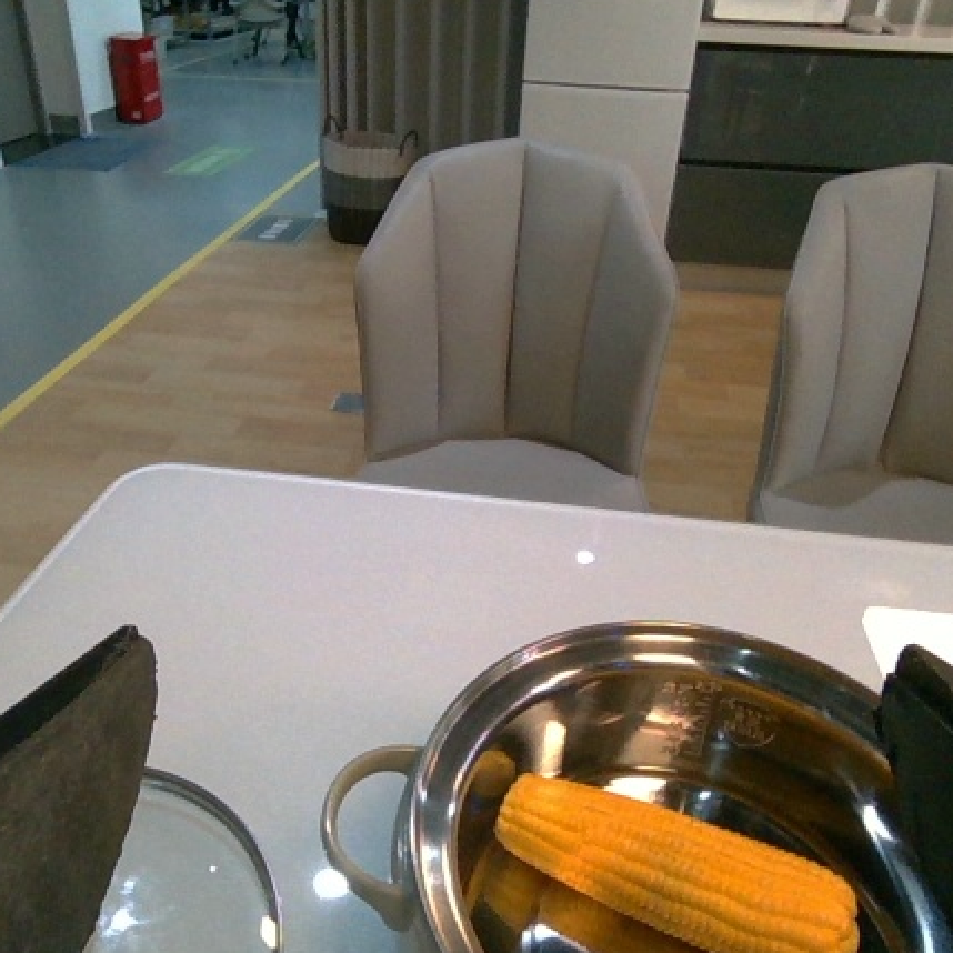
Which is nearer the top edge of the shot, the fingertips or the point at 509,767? the fingertips
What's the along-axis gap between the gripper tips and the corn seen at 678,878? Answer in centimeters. roughly 17.2 centimeters
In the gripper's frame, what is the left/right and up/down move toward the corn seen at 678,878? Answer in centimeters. 9.9 centimeters right and 27.8 centimeters down
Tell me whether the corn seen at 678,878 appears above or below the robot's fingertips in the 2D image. below
